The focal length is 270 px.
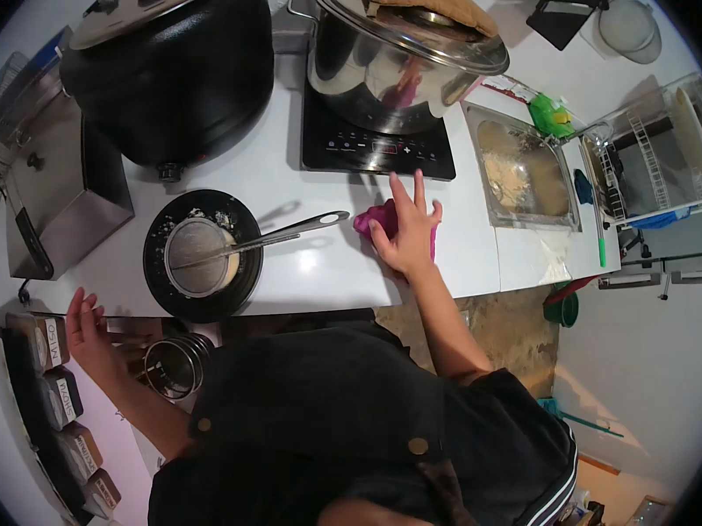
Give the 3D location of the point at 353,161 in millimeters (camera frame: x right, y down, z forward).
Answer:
(5, -167, 418)

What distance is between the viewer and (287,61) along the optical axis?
1.545 feet

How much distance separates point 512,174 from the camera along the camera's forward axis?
780 millimetres

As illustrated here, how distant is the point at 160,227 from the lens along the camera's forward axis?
0.338 metres

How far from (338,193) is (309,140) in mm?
108

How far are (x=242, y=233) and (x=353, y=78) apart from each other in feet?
0.994

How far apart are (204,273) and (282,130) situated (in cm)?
29.7

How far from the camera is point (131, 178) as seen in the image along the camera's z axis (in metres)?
0.387

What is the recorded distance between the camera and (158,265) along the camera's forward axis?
33.9cm

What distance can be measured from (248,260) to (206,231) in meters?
0.084

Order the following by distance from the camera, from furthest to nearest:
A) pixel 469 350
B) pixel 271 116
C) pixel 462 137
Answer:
pixel 462 137 > pixel 271 116 > pixel 469 350

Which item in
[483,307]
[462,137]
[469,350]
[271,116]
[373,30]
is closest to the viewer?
[373,30]

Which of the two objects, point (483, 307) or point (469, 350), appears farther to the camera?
point (483, 307)

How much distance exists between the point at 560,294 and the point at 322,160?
173.5 cm

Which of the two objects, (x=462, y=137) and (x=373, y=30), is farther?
(x=462, y=137)

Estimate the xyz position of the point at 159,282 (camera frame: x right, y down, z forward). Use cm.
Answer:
(-29.2, 2.9, 33.4)

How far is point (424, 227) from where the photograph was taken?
0.374m

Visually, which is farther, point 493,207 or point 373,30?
point 493,207

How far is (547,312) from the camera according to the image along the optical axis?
1498 mm

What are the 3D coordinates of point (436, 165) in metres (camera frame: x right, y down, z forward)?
(0.154, -0.173, 0.442)

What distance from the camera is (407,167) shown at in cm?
43.5

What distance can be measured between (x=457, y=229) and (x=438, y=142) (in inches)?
7.03

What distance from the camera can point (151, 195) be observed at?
39.5 cm
